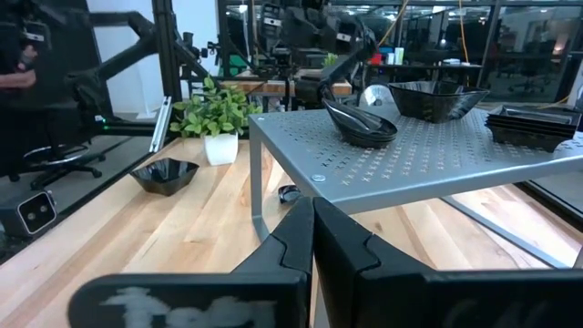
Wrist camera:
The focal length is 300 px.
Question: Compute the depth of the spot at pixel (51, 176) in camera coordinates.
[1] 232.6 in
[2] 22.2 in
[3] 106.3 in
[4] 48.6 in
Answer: 3

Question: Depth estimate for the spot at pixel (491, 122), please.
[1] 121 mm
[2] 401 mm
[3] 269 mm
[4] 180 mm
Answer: 3

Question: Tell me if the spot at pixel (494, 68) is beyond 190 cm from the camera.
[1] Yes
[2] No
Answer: 1

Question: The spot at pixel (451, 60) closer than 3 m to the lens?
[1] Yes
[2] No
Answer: 2

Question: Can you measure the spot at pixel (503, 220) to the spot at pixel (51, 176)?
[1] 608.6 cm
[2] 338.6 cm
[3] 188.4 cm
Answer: 2

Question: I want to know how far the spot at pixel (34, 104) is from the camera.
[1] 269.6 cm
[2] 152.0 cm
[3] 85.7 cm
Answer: 1

